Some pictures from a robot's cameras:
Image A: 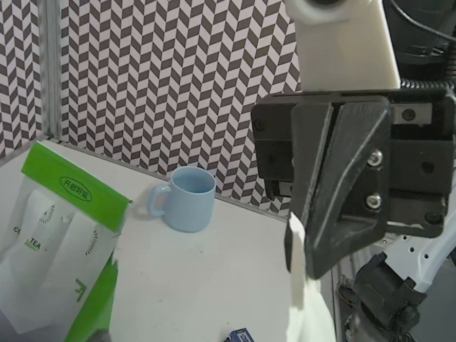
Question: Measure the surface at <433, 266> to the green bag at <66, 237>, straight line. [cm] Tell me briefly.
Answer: Straight line: 44.0 centimeters.

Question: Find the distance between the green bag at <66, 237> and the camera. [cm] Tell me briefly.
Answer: 32.7 centimeters from the camera.

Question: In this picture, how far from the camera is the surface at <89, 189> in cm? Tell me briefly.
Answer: Close to 31.8 centimeters.

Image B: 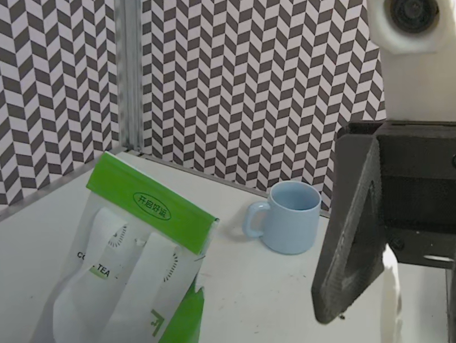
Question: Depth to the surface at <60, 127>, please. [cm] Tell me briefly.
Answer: It's roughly 79.8 centimeters from the lens.

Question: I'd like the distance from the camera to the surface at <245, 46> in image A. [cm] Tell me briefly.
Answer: Depth: 67.6 centimeters.

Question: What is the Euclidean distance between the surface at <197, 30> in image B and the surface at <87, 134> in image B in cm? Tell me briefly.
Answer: Roughly 28.1 centimeters in a straight line.

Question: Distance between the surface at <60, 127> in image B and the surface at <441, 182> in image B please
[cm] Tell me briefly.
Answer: Approximately 74.2 centimeters.

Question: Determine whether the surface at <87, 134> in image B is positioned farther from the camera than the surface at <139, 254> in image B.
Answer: Yep.

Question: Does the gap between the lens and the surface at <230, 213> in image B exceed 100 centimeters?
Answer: Nope.

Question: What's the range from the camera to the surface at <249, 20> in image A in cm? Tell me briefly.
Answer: It's 65.2 centimeters away.

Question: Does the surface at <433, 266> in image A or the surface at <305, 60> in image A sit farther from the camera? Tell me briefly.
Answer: The surface at <433, 266> in image A, by depth.

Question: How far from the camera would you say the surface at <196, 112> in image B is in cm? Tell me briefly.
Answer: I'd estimate 86.8 centimeters.

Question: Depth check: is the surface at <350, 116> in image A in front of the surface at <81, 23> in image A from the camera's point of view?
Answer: Yep.

